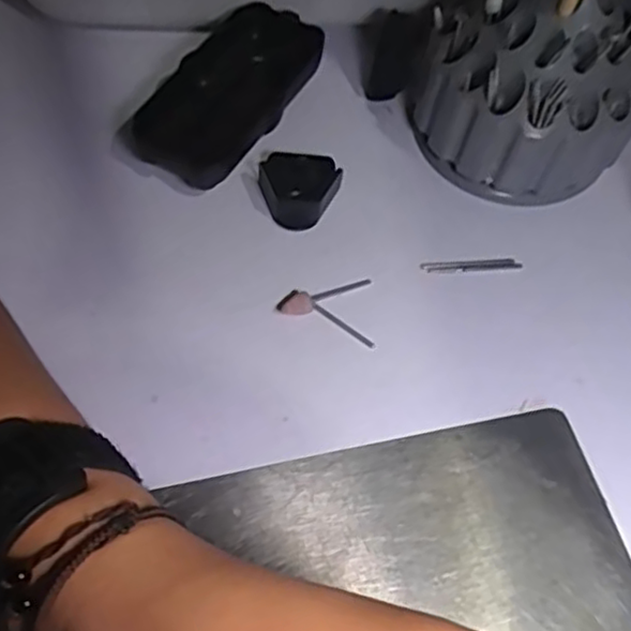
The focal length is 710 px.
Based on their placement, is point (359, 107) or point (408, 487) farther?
point (359, 107)

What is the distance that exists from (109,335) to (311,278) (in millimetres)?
96

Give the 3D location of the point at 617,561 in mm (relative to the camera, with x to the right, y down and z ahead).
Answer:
(116, 96, 276)

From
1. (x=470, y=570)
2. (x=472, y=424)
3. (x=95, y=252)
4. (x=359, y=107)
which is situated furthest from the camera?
(x=359, y=107)

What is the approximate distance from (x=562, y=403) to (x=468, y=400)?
40 millimetres

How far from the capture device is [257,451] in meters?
0.286

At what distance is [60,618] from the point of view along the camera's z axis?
165mm

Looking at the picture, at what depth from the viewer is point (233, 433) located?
0.289m

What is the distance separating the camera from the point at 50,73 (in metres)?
0.386

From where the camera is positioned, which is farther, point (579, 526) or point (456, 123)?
point (456, 123)

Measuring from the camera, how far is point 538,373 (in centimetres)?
31.8

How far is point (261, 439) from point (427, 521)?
0.074 metres

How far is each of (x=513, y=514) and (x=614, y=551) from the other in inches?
1.58

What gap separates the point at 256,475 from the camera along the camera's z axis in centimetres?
28.1

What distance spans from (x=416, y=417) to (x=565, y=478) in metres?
0.064

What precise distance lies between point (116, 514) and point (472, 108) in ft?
0.805

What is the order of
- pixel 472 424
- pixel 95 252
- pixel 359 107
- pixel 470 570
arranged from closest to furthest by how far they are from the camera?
pixel 470 570 < pixel 472 424 < pixel 95 252 < pixel 359 107

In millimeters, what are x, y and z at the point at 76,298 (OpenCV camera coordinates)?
(-111, -7, 322)

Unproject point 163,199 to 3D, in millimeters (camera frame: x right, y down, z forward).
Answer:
(-75, -55, 348)

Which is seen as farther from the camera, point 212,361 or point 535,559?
point 212,361

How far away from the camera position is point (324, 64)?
1.284 feet

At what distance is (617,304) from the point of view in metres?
0.340

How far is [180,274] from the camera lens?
325mm
